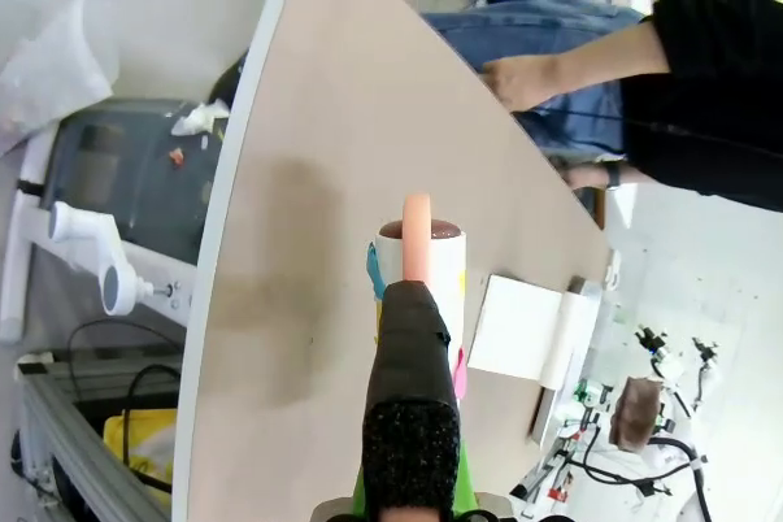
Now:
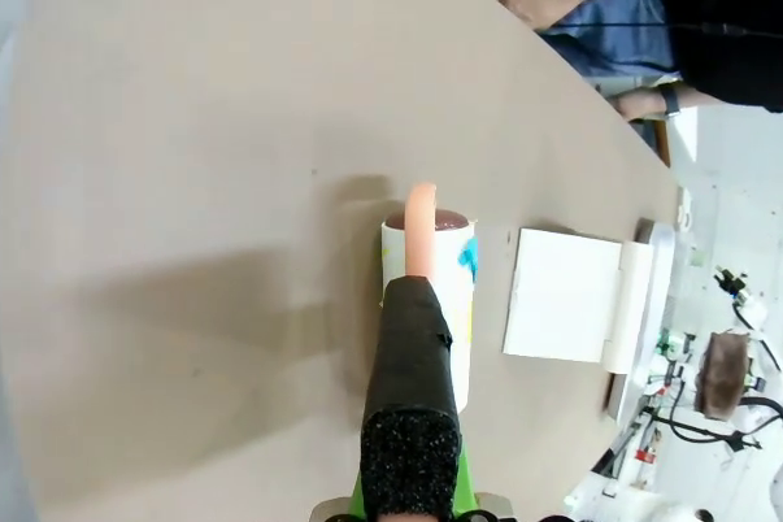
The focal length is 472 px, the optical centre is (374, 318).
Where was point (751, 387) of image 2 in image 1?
[661, 427]
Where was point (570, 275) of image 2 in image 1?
[522, 313]
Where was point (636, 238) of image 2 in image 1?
[570, 290]
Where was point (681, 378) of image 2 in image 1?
[596, 424]
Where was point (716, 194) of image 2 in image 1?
[645, 257]
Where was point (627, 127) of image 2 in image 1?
[571, 195]
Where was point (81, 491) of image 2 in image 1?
[220, 419]
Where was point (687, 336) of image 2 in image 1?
[605, 388]
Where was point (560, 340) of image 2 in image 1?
[510, 361]
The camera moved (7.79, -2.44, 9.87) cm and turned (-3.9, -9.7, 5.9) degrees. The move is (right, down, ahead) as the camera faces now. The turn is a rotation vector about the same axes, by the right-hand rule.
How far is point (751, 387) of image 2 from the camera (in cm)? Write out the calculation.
In image 1: (661, 427)
Lens distortion: too large to triangulate
Depth by eye ≈ 77.7 cm
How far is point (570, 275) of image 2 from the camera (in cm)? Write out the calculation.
In image 1: (522, 313)
Lens distortion: too large to triangulate
Depth by eye ≈ 35.1 cm
